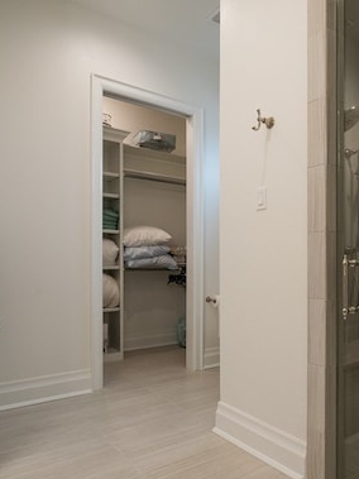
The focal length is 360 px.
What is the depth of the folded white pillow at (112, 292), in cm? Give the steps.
Edge pixels: (108, 273), (108, 308)
Physical size ≈ 32.5 cm
Apparent size = 308 − 273 = 35 px
Depth = focal length × physical size ÷ apparent size = 360 × 32.5 ÷ 35 = 334.3 cm
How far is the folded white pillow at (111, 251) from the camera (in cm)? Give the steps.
Edge pixels: (109, 238), (109, 265)
Physical size ≈ 25.4 cm
Apparent size = 265 − 238 = 27 px
Depth = focal length × physical size ÷ apparent size = 360 × 25.4 ÷ 27 = 338.7 cm
